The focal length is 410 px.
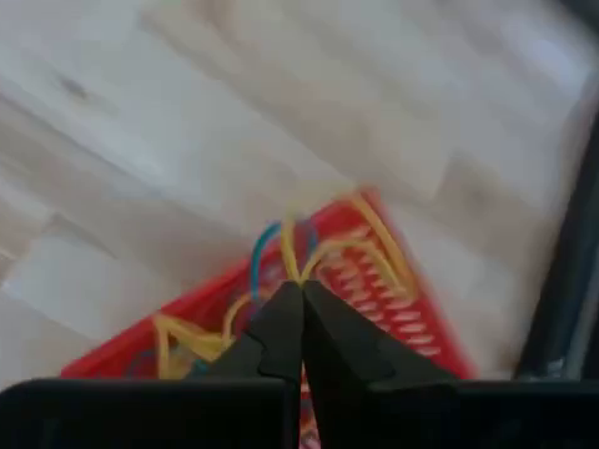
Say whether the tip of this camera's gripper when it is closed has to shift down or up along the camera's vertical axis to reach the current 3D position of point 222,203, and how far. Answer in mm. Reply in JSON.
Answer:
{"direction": "up", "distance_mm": 31}

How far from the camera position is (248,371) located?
0.060 metres

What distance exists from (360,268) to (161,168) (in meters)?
0.118

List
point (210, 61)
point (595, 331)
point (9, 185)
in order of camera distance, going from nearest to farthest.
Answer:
point (9, 185) → point (210, 61) → point (595, 331)

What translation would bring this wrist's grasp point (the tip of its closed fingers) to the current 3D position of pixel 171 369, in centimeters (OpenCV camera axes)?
(-5.8, 4.6, 6.7)

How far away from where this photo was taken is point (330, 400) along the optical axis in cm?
7.7

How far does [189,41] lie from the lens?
230 millimetres

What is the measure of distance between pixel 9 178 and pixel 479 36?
334 millimetres

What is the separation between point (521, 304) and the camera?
0.983 feet

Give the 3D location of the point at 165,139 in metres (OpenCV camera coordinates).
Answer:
(-0.074, -0.047, 0.216)

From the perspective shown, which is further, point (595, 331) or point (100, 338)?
point (595, 331)

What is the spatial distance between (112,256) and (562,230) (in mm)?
316

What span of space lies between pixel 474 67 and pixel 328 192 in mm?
163

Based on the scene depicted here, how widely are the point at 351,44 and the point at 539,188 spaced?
0.181m

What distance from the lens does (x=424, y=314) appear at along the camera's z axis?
0.206 meters

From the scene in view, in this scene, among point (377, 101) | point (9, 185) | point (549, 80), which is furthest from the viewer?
point (549, 80)

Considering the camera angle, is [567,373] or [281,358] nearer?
[281,358]

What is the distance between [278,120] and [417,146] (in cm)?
10.0

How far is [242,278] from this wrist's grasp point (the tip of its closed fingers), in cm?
8.8

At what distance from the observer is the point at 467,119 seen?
306mm

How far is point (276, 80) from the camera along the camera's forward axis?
0.249 metres

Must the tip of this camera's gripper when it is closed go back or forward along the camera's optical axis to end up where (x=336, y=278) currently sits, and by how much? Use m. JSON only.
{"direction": "forward", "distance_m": 0.114}

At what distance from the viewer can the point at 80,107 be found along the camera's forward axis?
201mm

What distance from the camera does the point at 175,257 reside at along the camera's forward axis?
209 millimetres

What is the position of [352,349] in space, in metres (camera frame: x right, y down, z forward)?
(0.009, 0.021, 0.070)

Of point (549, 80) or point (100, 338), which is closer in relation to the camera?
point (100, 338)

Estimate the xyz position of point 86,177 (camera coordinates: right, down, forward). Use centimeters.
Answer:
(-10.8, -2.4, 19.7)
